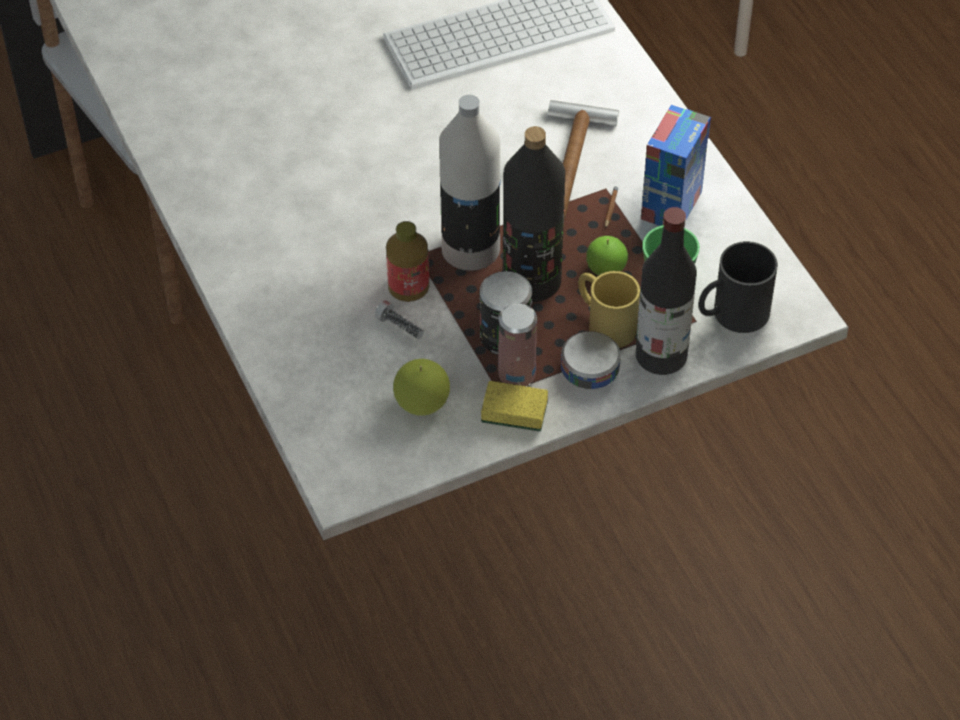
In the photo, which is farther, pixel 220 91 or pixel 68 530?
pixel 68 530

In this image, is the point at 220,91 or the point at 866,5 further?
the point at 866,5

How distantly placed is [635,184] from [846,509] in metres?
1.01

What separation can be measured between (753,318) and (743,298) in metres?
0.05

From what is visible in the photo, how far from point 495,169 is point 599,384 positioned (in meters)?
0.34

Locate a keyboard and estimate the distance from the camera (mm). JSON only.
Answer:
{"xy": [492, 36], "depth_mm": 3587}

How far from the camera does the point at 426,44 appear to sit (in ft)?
11.72

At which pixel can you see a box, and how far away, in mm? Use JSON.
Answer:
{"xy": [674, 164], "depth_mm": 3233}

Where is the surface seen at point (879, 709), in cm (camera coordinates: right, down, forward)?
(70.1, 61.3, 386.3)

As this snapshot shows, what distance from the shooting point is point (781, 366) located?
4.33 meters

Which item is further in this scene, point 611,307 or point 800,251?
point 800,251

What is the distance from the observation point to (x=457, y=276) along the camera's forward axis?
3288 mm

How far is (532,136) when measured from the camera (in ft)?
9.96

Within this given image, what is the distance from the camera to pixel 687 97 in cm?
479.3

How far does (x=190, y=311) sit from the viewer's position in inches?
174.33

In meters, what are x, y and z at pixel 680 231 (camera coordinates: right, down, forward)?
(0.270, -0.173, 2.966)

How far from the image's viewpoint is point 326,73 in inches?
140.05

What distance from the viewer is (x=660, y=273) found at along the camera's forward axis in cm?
301.6

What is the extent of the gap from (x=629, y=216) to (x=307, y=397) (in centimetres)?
58.7
